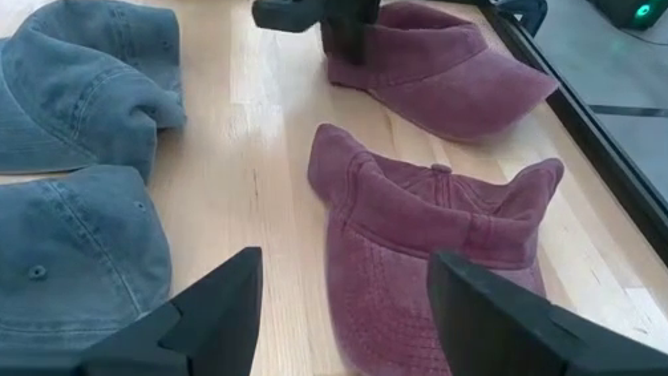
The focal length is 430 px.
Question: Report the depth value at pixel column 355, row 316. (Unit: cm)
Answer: It's 25.1 cm away.

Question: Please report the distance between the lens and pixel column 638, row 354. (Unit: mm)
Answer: The depth is 63 mm.

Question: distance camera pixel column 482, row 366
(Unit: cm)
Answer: Estimated at 8.2 cm.

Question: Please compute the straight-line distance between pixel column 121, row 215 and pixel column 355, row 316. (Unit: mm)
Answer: About 150 mm apart.

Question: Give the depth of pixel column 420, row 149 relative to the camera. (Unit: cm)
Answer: Its depth is about 39.4 cm.

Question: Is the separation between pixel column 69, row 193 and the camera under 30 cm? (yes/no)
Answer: yes

